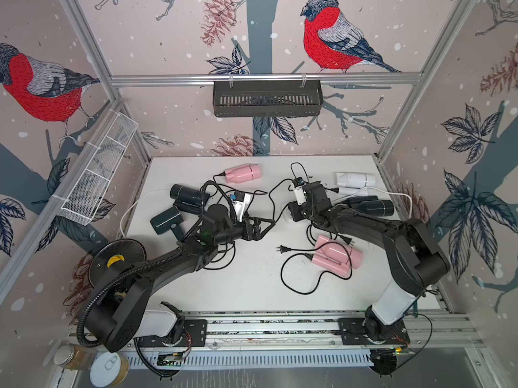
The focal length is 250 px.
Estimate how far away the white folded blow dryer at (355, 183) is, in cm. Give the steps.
Real size ≈ 17.0 cm
Opposite edges: (335, 183), (375, 183)
Size in the image = 375 − 335 = 40 px
Depth = focal length × real size ÷ size in the image = 250 × 17.0 ÷ 40 = 106.2 cm
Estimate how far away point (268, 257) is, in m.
0.907
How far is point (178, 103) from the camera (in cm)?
104.6
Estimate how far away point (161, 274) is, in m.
0.492
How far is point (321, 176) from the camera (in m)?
1.147
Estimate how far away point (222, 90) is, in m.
0.945
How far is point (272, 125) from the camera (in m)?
1.147
